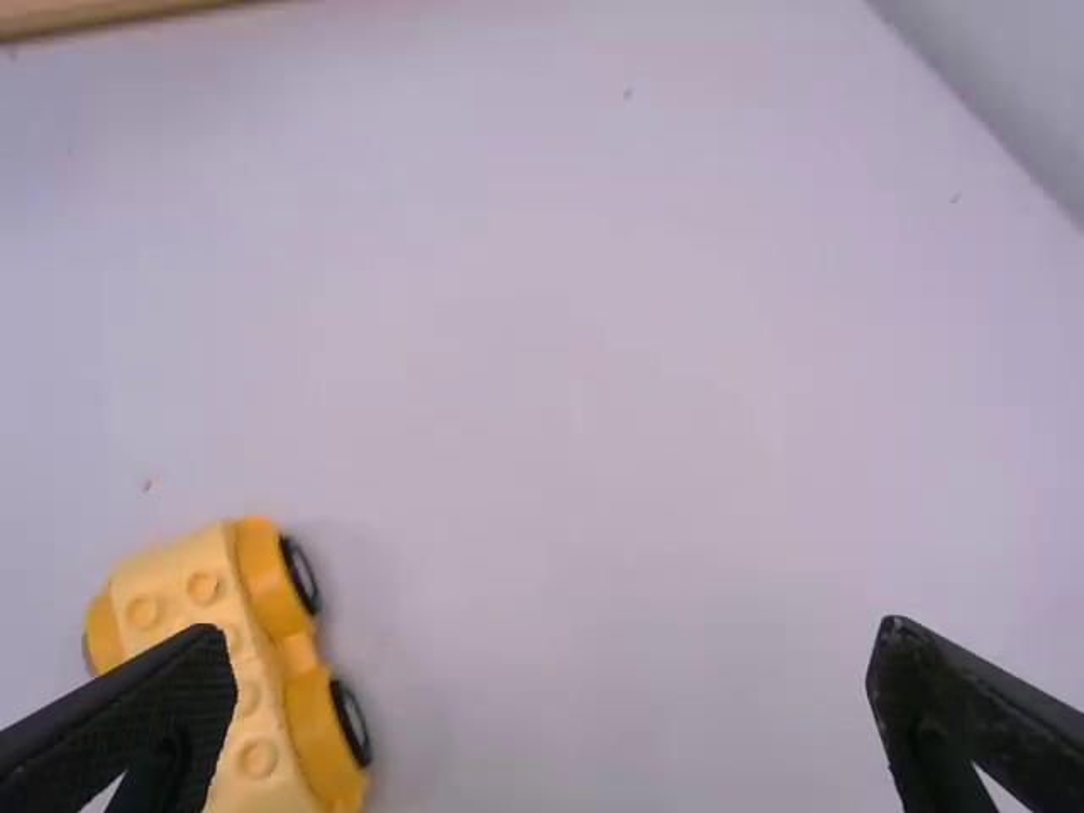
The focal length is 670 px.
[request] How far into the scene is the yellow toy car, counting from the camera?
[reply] roughly 17.2 cm
